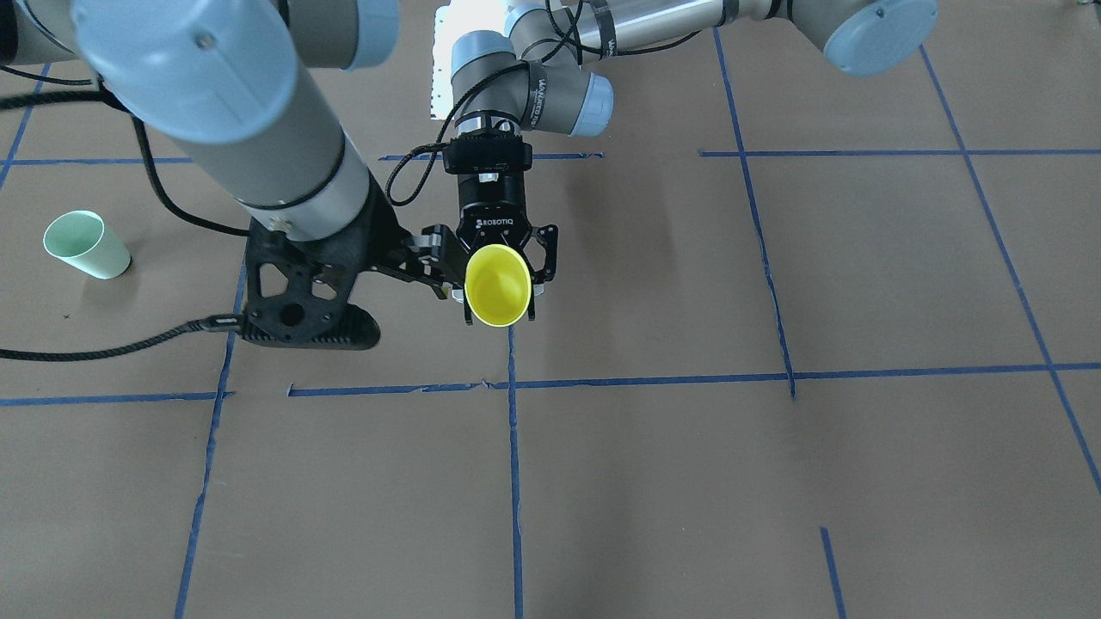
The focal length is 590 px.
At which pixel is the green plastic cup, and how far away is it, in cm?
(81, 238), 85.3 cm
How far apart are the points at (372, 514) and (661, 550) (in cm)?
37.0
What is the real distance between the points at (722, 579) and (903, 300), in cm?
51.6
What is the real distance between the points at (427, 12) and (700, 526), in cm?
101.2
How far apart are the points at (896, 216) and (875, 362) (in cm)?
27.3
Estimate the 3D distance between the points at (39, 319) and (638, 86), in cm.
100.3
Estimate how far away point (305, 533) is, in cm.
74.7
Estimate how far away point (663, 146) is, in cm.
101.6
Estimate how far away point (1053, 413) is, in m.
0.849
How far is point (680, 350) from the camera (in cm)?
87.1
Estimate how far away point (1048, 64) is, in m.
1.146
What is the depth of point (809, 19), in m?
0.758
